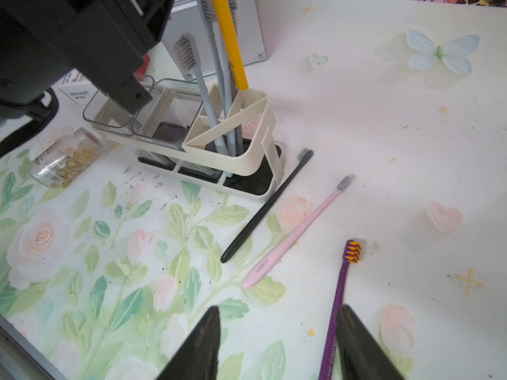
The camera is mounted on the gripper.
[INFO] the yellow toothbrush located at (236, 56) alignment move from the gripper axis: left by 0.04 m, up by 0.09 m
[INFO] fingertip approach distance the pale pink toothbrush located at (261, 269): 0.15 m
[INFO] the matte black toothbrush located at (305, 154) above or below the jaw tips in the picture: above
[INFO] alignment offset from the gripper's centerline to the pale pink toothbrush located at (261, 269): left by 0.02 m, down by 0.13 m
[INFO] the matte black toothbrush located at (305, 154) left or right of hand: right
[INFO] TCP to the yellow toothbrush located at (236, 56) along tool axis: 0.16 m
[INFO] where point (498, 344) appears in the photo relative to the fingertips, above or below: below
